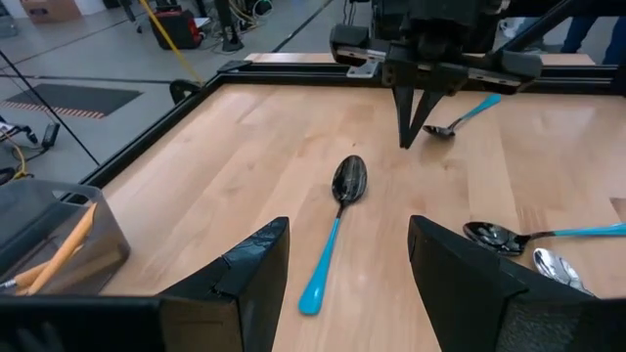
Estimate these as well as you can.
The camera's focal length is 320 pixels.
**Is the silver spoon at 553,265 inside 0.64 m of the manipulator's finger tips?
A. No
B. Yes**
B. Yes

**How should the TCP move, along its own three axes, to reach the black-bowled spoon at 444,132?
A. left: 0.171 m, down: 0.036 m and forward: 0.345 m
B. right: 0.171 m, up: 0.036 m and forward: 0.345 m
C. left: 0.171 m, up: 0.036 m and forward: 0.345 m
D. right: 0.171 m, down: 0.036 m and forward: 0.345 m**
D. right: 0.171 m, down: 0.036 m and forward: 0.345 m

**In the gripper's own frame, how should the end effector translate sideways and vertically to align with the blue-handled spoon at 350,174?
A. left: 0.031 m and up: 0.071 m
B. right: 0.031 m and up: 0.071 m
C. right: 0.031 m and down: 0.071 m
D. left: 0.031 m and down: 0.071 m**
C. right: 0.031 m and down: 0.071 m

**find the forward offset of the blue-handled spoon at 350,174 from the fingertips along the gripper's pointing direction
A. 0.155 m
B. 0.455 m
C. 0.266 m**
C. 0.266 m

